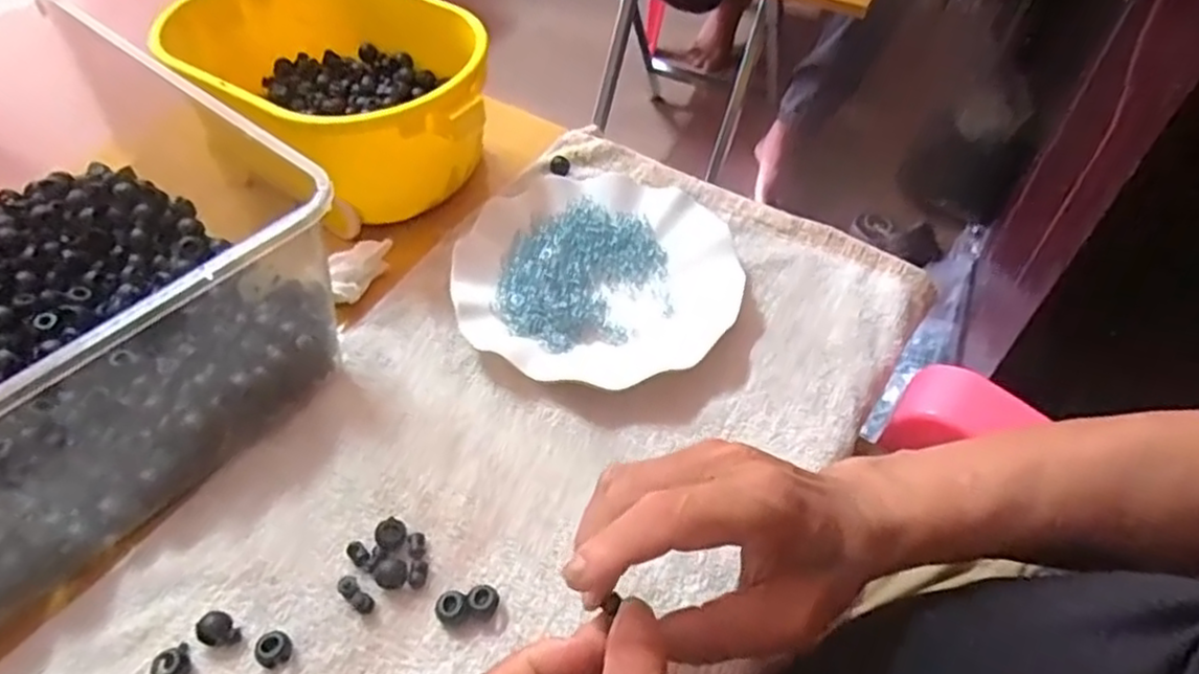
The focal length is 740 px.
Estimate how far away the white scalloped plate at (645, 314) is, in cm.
48.9
